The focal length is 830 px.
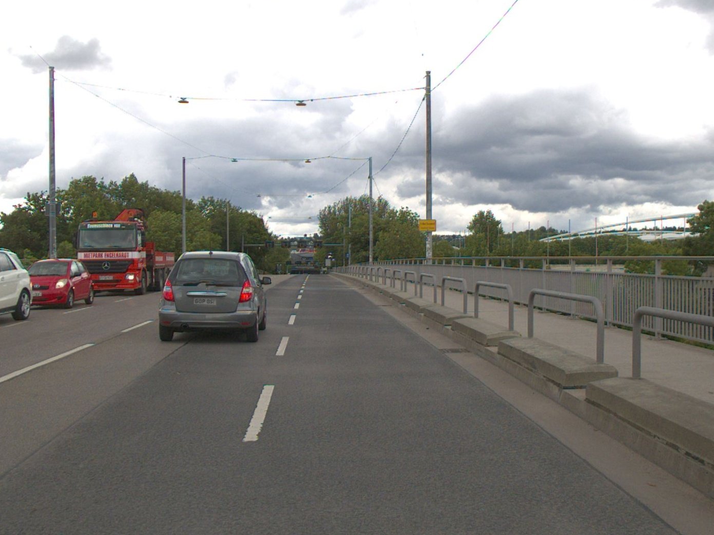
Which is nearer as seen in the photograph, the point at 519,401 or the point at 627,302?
the point at 519,401

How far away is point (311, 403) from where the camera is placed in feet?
29.5

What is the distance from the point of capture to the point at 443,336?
1700cm

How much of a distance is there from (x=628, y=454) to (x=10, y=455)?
4.95 meters

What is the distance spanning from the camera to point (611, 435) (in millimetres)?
7516

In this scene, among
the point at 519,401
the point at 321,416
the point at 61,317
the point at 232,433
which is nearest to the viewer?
the point at 232,433

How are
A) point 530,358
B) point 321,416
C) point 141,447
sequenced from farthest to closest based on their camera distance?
1. point 530,358
2. point 321,416
3. point 141,447

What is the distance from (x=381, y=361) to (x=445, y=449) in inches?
227

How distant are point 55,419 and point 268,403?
87.0 inches

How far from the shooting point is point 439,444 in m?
7.10

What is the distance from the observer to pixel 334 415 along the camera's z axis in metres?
8.40

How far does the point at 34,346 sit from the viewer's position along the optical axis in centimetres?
1455

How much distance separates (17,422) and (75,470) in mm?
1980

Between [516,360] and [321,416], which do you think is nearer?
[321,416]

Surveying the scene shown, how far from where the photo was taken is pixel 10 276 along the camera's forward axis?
2002 cm

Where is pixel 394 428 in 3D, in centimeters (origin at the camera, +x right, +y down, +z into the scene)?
(35, 144, 779)

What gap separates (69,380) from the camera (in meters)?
10.4

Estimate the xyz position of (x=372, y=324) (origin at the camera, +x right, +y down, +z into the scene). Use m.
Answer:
(0.36, 1.30, 19.93)

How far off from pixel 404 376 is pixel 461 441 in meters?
3.87

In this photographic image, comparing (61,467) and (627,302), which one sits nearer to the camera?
(61,467)

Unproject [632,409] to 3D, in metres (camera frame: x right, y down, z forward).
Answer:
(2.40, 1.18, 7.24)

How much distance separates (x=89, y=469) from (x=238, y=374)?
5.00 m

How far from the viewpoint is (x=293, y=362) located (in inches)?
489
